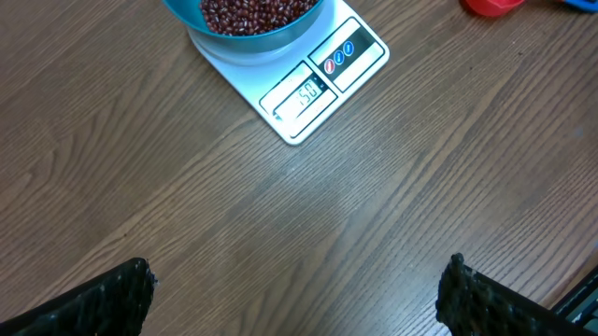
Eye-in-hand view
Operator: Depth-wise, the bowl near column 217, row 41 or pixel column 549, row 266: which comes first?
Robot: The bowl near column 217, row 41
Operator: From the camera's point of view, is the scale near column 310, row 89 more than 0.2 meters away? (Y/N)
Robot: Y
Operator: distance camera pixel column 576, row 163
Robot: 0.323 meters
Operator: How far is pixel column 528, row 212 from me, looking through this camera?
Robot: 0.320 meters
